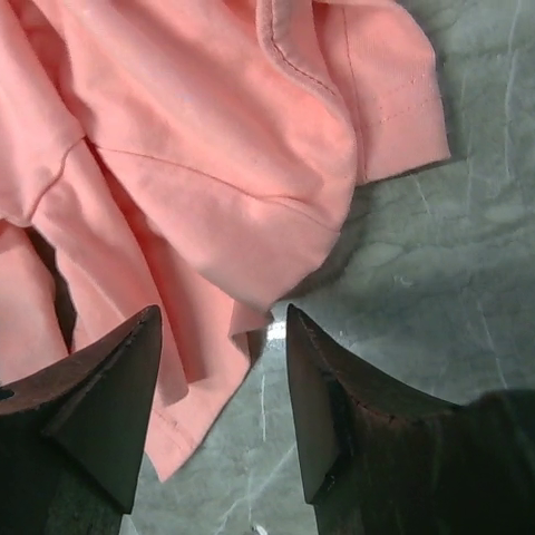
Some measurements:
Q1. quick check: the cloth @ (185, 144) left or right of the tool tip
A1. Left

Q2. How much further along its pointing direction must the tool tip go to reach the level of the cloth @ (185, 144)? In cm, please.
A2. Around 5.3 centimetres

